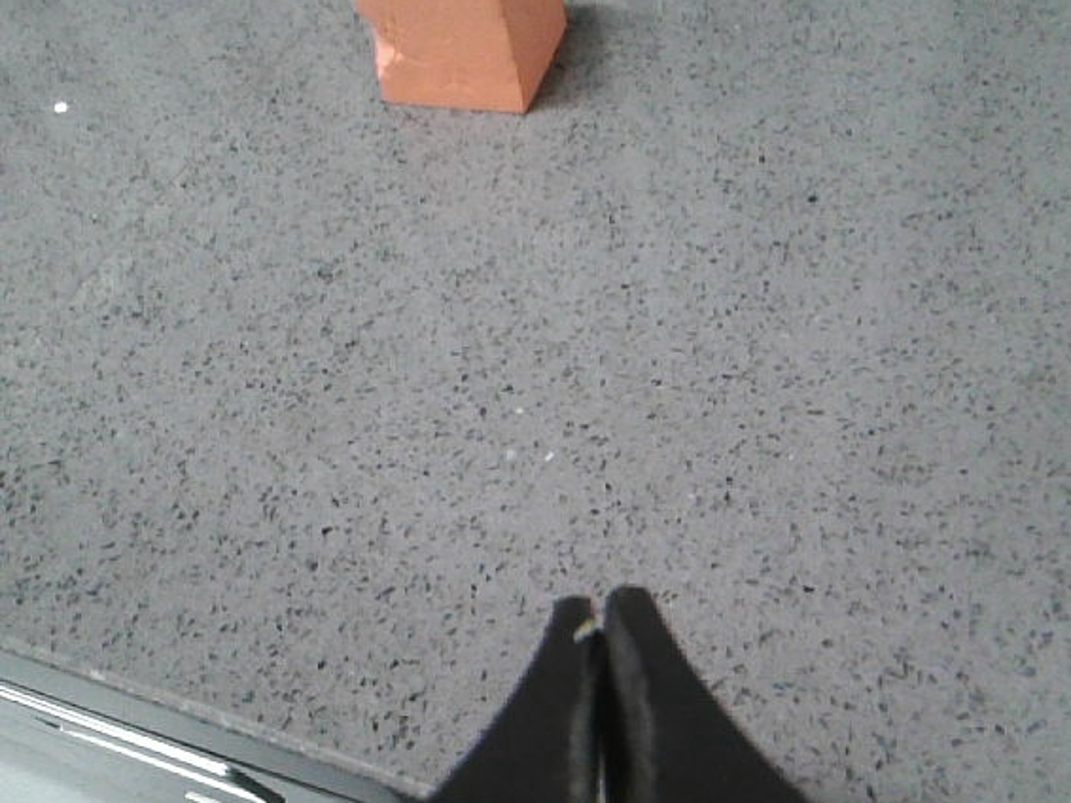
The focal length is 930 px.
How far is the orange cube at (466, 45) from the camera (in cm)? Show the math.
Physical size ≈ 7.2 cm
Opposite edges: (375, 45), (557, 45)
Apparent size = 557 - 375 = 182 px
Distance from the camera = focal length · physical size / apparent size = 930 · 7.2 / 182 = 36.8 cm
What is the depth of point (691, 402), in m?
0.274
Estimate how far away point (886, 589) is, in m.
0.234
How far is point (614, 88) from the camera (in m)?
0.368
